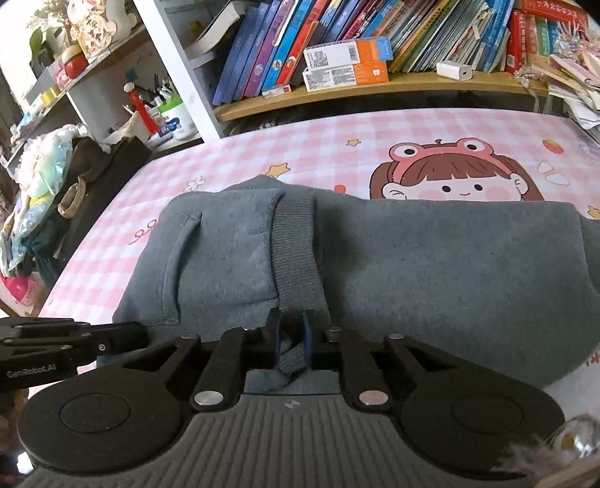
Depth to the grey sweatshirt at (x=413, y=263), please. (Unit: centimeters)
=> 18.6 centimeters
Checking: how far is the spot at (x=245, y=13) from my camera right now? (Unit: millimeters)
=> 382 millimeters
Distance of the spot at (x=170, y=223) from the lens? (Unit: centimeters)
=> 23.2 centimeters
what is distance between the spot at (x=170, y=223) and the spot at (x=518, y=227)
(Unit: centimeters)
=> 28.9 centimeters
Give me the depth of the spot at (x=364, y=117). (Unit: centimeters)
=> 40.4 centimeters
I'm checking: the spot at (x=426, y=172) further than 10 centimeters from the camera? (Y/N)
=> Y
